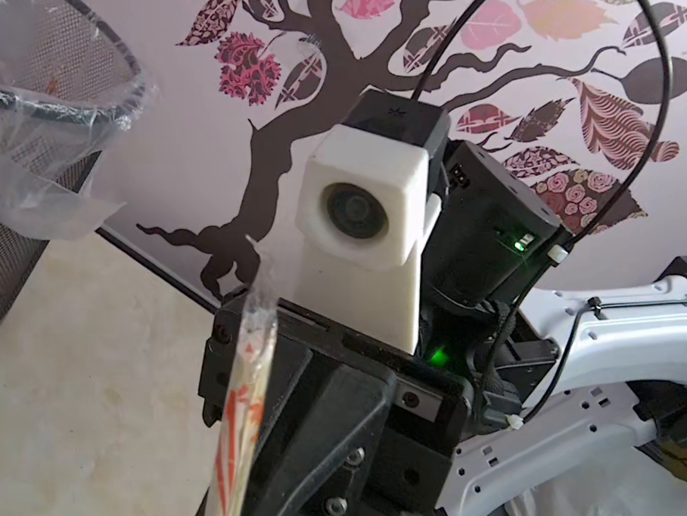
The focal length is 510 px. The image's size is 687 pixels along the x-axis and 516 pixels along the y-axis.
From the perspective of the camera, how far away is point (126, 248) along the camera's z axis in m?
0.705

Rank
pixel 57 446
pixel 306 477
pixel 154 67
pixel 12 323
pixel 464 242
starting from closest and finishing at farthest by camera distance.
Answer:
pixel 306 477 < pixel 464 242 < pixel 57 446 < pixel 12 323 < pixel 154 67

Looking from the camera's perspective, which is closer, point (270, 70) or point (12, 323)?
point (12, 323)

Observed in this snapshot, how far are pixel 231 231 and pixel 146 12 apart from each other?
29.6 centimetres

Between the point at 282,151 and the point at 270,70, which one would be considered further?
the point at 282,151

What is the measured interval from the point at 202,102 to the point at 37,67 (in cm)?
25.0

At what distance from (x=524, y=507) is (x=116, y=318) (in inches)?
26.76

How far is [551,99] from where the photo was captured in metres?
0.666

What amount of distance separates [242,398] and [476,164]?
16.6 centimetres

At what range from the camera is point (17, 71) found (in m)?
0.433

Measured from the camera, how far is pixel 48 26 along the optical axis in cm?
42.6

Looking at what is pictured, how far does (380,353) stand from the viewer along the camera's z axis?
19.0cm

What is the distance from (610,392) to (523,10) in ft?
1.342

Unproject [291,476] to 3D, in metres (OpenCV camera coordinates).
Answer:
(-0.015, 0.058, 0.144)

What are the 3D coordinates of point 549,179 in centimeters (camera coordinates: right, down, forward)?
(26.6, -9.6, 71.0)

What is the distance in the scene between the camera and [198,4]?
2.018 feet

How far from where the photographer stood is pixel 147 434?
1.649ft

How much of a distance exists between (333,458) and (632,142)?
67.4cm

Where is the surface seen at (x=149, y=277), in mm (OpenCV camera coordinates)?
(-268, 25, 668)

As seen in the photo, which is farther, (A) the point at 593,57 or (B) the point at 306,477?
(A) the point at 593,57

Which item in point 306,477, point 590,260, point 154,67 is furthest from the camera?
point 590,260

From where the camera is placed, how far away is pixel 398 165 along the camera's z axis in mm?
142

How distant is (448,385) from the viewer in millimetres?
196
